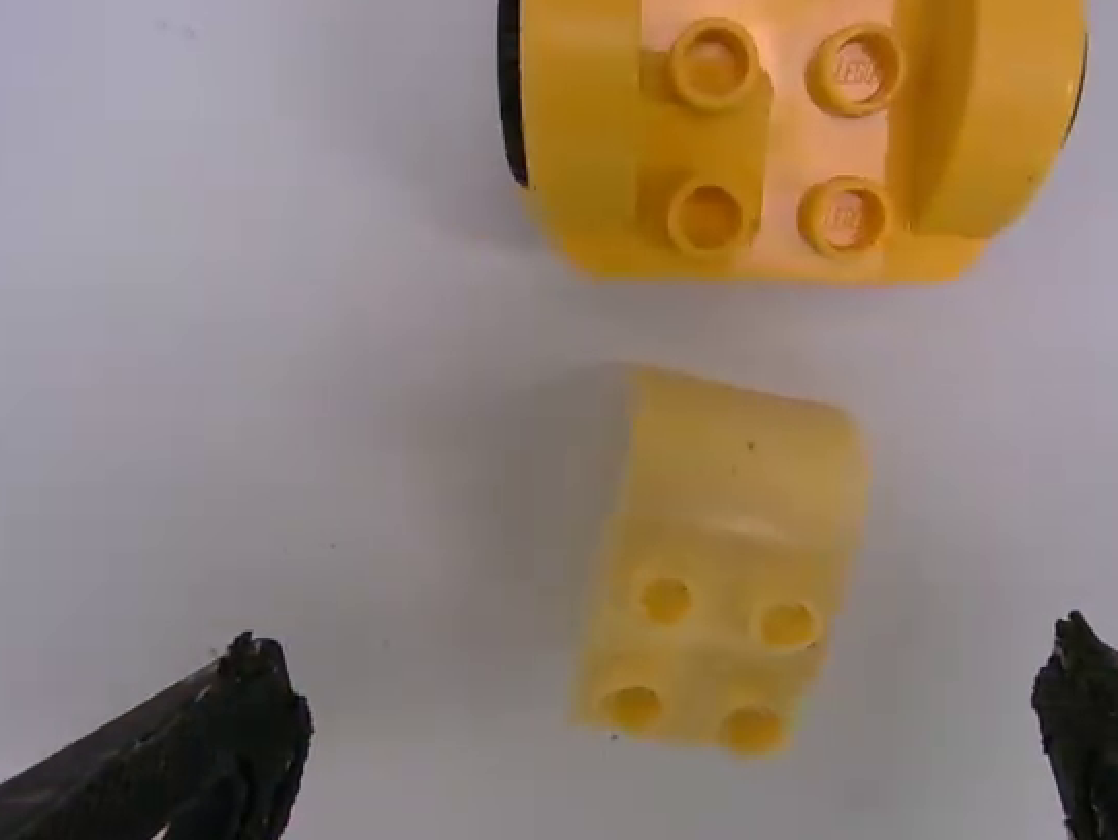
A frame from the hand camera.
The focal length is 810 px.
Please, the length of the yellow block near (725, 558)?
4.9 cm

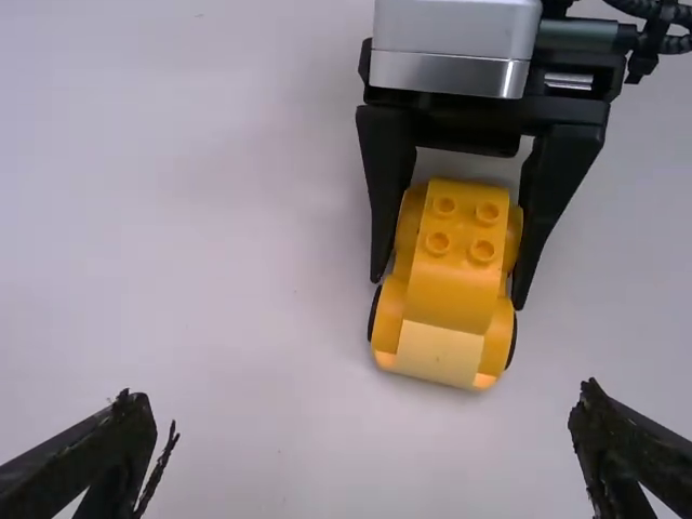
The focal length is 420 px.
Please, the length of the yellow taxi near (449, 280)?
8.5 cm

